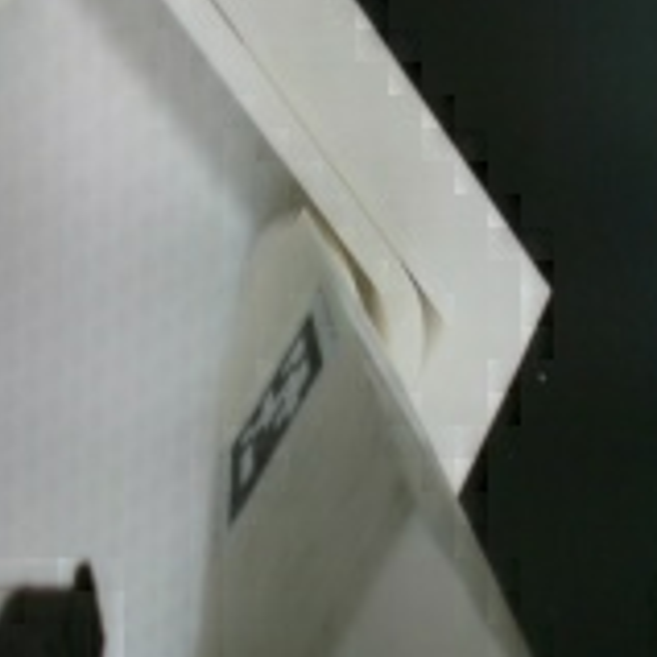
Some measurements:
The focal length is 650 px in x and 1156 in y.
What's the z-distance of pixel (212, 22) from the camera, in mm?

Pixel (212, 22) appears at a camera distance of 149 mm.

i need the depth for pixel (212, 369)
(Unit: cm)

The distance between the lens and pixel (212, 369) is 19.0 cm.

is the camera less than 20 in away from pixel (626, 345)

Yep.

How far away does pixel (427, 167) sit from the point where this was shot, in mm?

Relative to the camera, pixel (427, 167) sits at a depth of 160 mm.

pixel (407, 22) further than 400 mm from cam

Nope.

